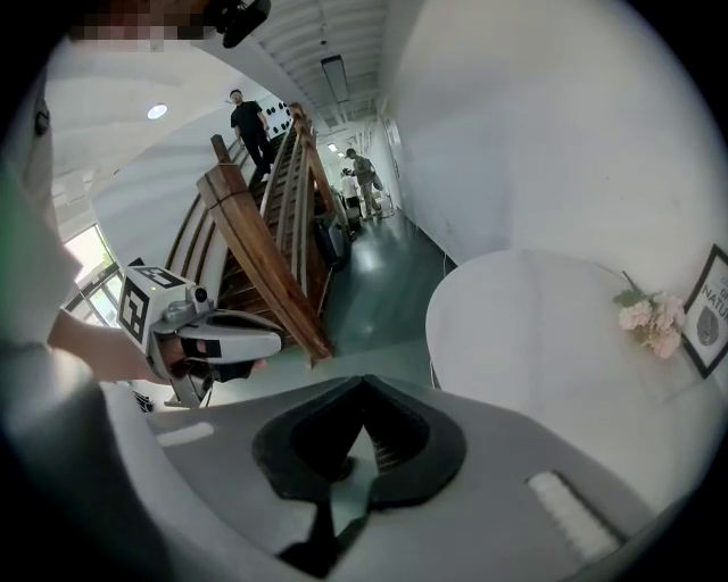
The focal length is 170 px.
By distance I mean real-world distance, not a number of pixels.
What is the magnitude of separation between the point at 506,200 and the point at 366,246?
7.186 feet

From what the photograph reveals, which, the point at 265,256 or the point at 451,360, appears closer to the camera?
the point at 451,360

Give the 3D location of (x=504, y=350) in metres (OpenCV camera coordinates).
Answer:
(0.217, 0.092, 0.214)

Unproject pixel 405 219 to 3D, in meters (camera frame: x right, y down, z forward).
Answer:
(0.816, -1.420, 3.212)

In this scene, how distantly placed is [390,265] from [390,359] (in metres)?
1.234

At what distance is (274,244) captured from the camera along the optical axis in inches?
32.63

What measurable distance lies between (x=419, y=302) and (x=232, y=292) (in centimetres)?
195.0

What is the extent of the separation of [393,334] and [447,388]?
1085 mm

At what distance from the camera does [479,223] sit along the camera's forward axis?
95.1 cm

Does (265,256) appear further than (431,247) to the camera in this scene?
No

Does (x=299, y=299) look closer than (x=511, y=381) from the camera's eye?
No

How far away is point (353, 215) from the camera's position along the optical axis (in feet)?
11.308

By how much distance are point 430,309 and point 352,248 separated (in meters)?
2.613

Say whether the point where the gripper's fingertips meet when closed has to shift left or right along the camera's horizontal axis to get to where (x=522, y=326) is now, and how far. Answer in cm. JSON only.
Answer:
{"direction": "right", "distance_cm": 27.8}

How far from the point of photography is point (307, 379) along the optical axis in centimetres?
116.8

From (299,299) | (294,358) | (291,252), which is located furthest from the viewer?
(294,358)

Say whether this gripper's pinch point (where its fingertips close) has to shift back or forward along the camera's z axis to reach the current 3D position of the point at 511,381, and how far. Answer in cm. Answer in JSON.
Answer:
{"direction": "forward", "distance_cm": 7.1}

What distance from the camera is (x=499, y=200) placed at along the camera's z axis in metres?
0.687

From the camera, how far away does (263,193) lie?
211.8 centimetres

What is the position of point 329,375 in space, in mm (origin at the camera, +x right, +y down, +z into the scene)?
(-251, 603, 1138)

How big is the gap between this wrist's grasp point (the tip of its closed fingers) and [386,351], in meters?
1.138

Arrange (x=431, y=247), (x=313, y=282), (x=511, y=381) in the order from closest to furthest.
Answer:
(x=511, y=381), (x=313, y=282), (x=431, y=247)

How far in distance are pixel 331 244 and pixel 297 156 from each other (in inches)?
43.41

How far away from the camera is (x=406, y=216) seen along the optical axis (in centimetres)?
335.9

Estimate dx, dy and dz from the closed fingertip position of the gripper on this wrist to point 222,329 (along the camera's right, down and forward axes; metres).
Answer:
(-0.133, -0.016, 0.033)

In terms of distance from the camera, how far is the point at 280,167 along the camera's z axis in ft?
3.645

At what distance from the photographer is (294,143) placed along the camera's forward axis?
1.553 meters
